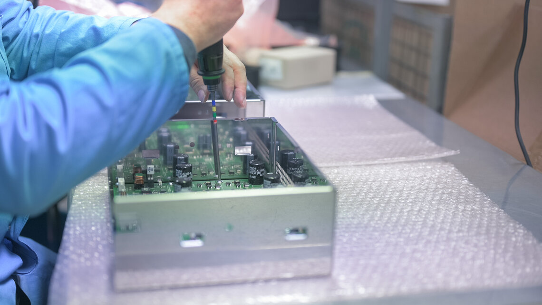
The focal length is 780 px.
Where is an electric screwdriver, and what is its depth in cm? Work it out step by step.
Position in the image: (212, 83)
Endpoints: (211, 45), (219, 182)
Size in pixels = sqrt((219 - 211)**2 + (182 - 45)**2) = 137 px
True size ~ 18.3 cm
Distance from the camera = focal length * true size / size in pixels = 780 * 18.3 / 137 = 104.2 cm
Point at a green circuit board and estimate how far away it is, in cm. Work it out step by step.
Position in the image: (202, 158)
Endpoints: (108, 169), (302, 153)
Size in pixels = sqrt((302 - 108)**2 + (169 - 153)**2) = 195 px
True size ~ 27.6 cm
Distance from the camera = focal length * true size / size in pixels = 780 * 27.6 / 195 = 110.4 cm
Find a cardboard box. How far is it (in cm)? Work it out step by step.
Position in the image: (297, 66)
Endpoints: (260, 70), (334, 63)
Size in pixels = sqrt((334 - 260)**2 + (70 - 63)**2) = 74 px
True size ~ 17.5 cm
Distance from the camera = focal length * true size / size in pixels = 780 * 17.5 / 74 = 184.5 cm
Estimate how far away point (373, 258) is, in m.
0.965
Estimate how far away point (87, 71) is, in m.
0.879
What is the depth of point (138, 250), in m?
0.908
